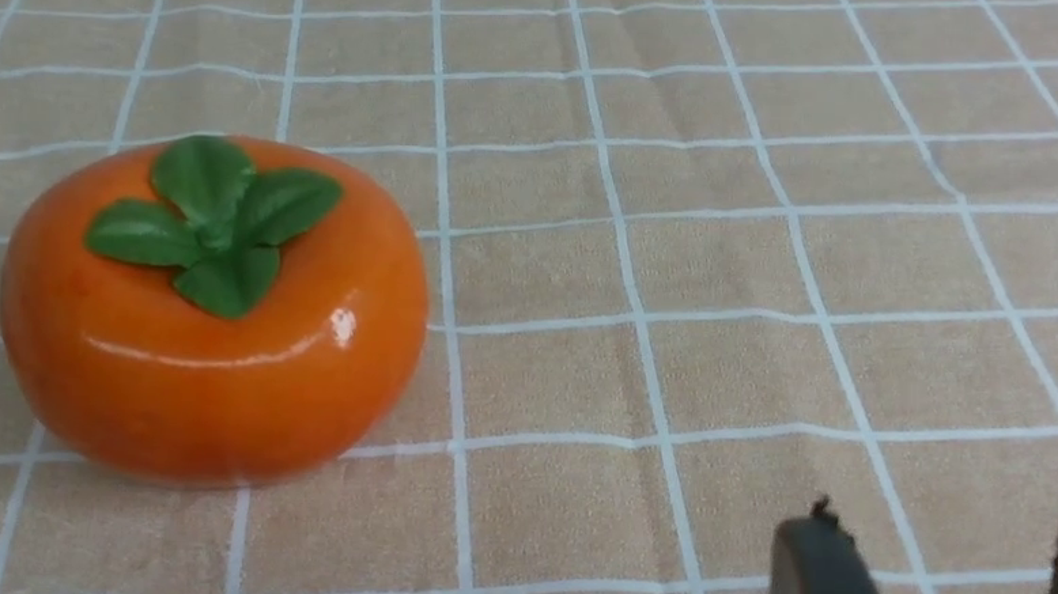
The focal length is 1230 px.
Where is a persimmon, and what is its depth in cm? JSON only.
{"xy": [216, 291], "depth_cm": 23.9}
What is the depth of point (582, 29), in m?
0.417
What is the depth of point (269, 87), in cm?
39.0
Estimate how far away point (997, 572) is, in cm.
25.7
